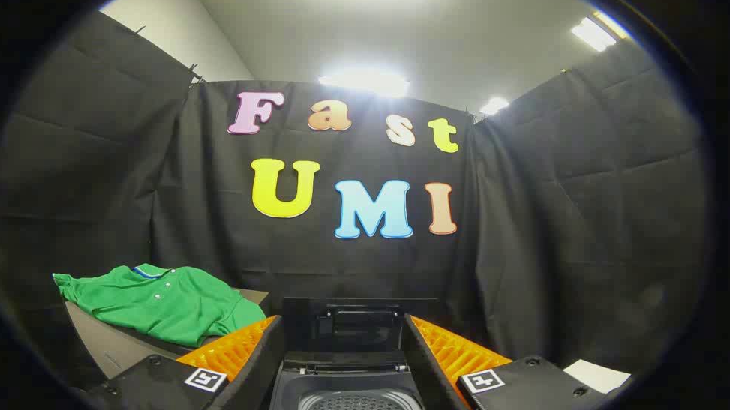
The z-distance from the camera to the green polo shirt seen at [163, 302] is 0.254 m.
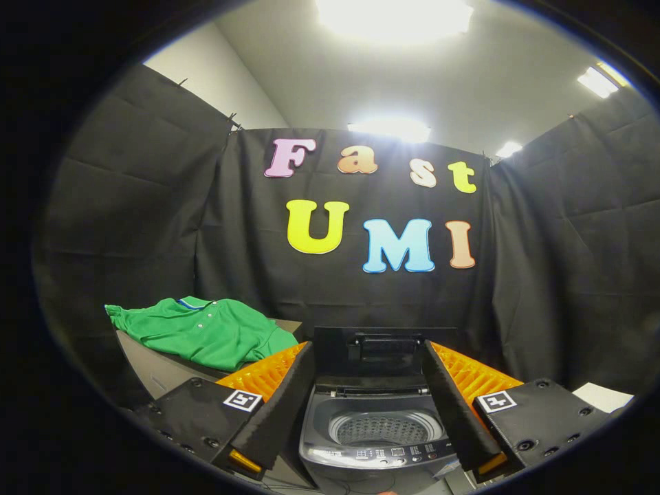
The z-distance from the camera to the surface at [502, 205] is 1.013 m.
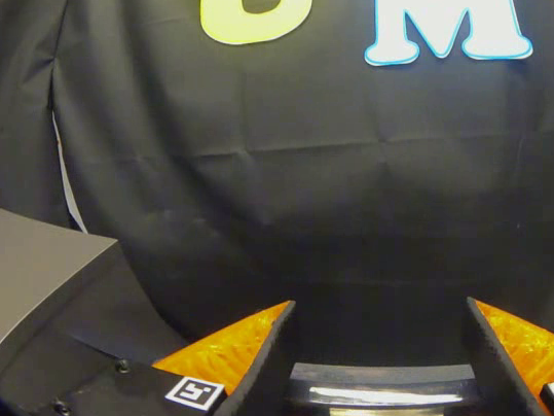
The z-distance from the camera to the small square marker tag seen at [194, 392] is 0.080 m.
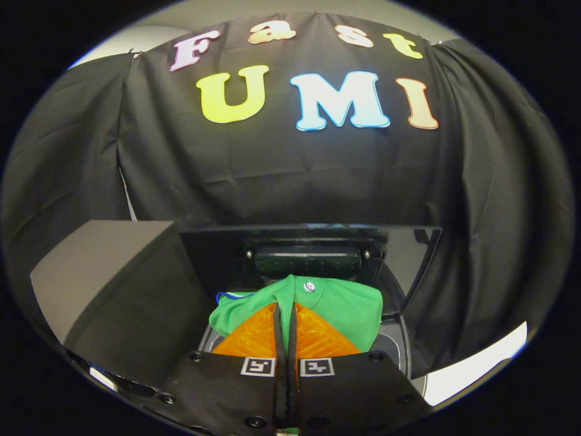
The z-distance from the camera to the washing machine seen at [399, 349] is 0.215 m.
